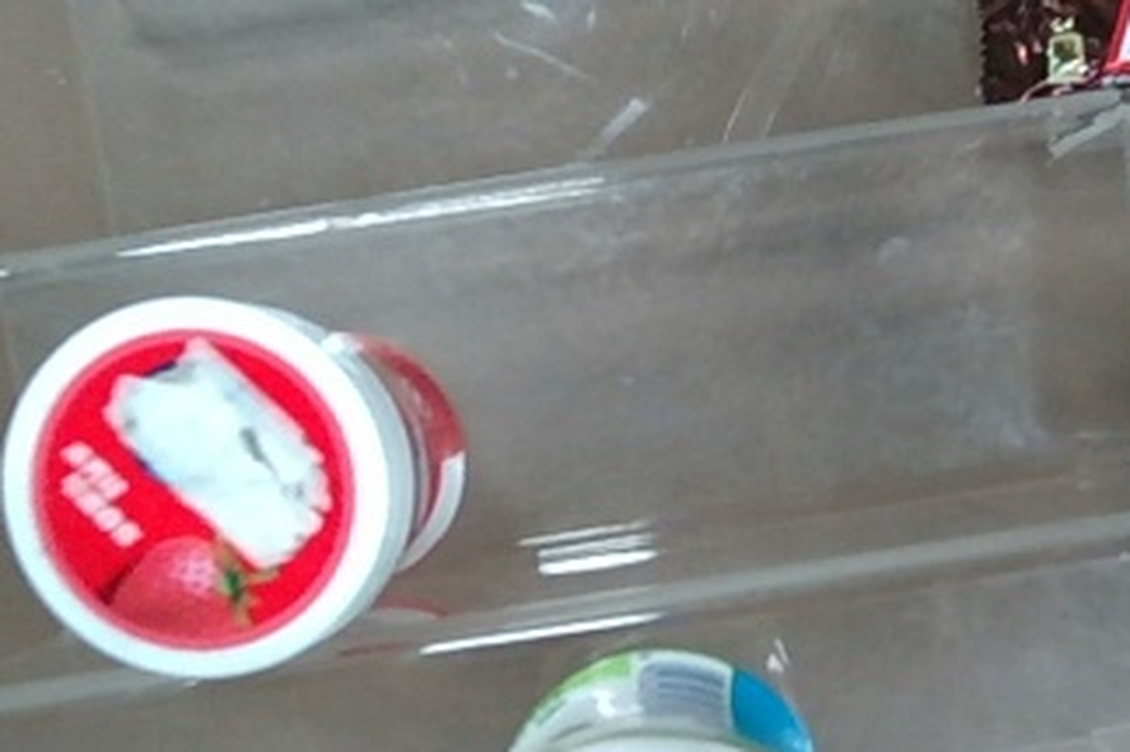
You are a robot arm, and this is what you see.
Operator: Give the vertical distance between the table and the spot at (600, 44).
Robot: 0.0 inches.
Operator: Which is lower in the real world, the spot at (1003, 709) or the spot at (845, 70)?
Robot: The spot at (845, 70).
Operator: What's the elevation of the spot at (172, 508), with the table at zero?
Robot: 6.8 inches.
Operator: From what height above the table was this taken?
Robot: 14.3 inches.
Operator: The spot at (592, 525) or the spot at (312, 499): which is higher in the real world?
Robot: The spot at (312, 499).
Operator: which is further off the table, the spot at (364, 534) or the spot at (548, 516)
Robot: The spot at (364, 534).
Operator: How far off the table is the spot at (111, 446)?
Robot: 6.8 inches.
